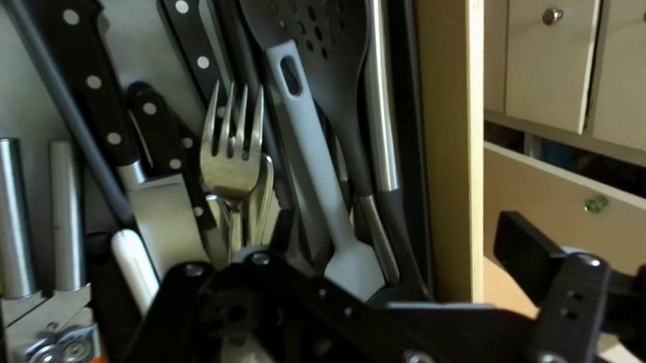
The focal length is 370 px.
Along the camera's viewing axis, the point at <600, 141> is 702mm out.
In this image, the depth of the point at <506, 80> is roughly 861mm.
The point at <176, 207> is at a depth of 257mm.
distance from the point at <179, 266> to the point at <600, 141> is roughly 825mm
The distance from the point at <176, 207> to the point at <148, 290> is 64mm.
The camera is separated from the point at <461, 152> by 257mm.
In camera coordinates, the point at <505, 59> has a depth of 842mm.
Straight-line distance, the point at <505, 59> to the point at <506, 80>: 49mm.
